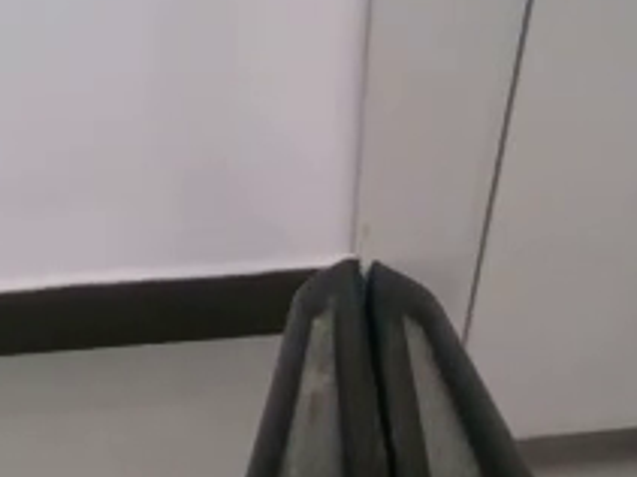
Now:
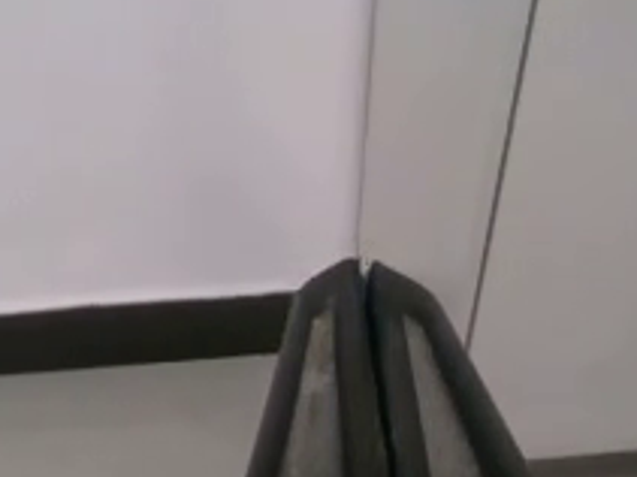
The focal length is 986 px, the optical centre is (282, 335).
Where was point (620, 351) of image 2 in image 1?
[626, 324]
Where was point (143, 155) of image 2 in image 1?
[136, 128]
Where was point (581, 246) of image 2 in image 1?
[587, 212]
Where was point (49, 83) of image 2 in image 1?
[40, 52]
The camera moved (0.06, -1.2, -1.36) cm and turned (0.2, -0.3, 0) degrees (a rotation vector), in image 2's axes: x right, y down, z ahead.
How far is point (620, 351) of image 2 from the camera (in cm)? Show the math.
Same point in image 1: (626, 324)
Lens distortion: small
Without the rotation = (626, 324) rotated by (-0.2, 0.3, 0) degrees = (632, 327)
Shift in y = 327 - 351 = -24 px
Pixels from centre = 327 - 335 = -8 px
Depth = (focal length · move down - pixels from centre · move ahead) / shift = (986 · (-1.2) - (-8) · (-1.36)) / (-24) = (-1183.2 - 10.88) / (-24) = -1194.08 / (-24) = 49.8 cm
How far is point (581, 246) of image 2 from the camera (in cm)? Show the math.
Same point in image 1: (587, 212)
Lens distortion: small
Without the rotation = (587, 212) rotated by (-0.2, 0.3, 0) degrees = (593, 215)
Shift in y = 215 - 246 = -31 px
Pixels from centre = 215 - 335 = -120 px
Depth = (focal length · move down - pixels from centre · move ahead) / shift = (986 · (-1.2) - (-120) · (-1.36)) / (-31) = (-1183.2 - 163.2) / (-31) = -1346.4 / (-31) = 43.4 cm
